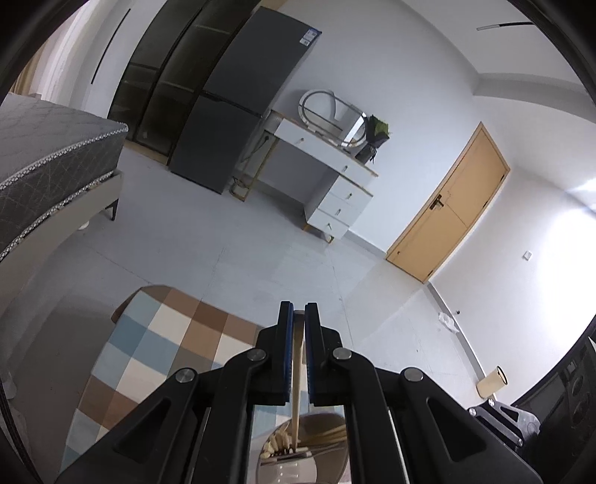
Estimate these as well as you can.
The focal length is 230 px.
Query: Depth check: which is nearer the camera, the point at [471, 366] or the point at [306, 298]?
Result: The point at [306, 298], by the look of it.
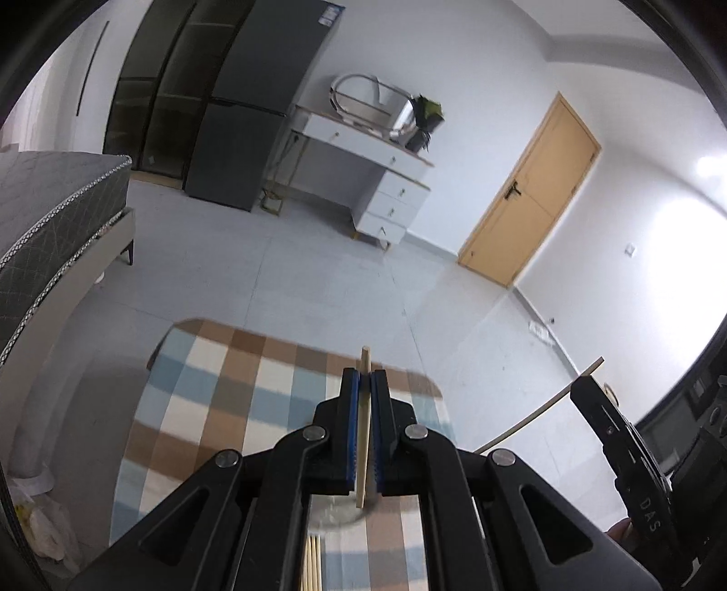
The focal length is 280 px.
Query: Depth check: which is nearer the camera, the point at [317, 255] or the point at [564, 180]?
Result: The point at [317, 255], by the look of it.
